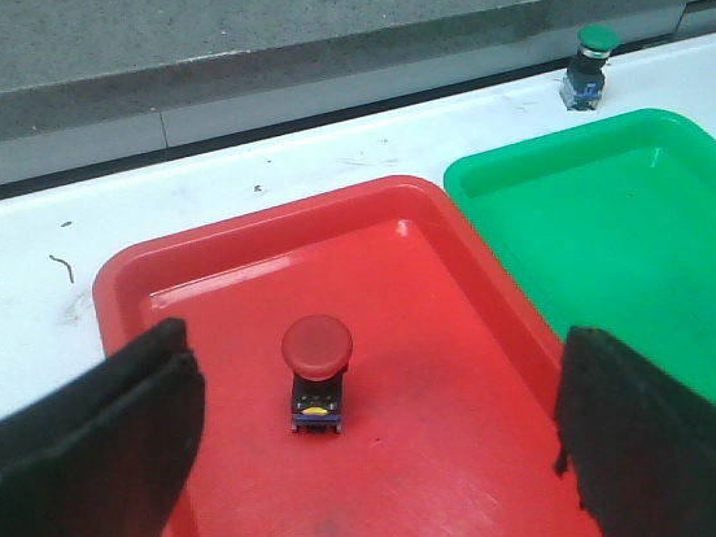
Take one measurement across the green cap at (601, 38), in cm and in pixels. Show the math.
Real size ≈ 3.8 cm
Endpoints: (579, 38), (619, 38)
Apparent size = 619 − 579 = 40 px
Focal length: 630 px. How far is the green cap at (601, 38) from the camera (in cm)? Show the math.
Distance = focal length × real size / apparent size = 630 × 3.8 / 40 = 59.9 cm
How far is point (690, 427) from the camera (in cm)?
7.7
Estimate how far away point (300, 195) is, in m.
0.535
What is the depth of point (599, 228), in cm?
52.5
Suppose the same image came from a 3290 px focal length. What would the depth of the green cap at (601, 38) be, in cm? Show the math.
Distance = focal length × real size / apparent size = 3290 × 3.8 / 40 = 312.6 cm
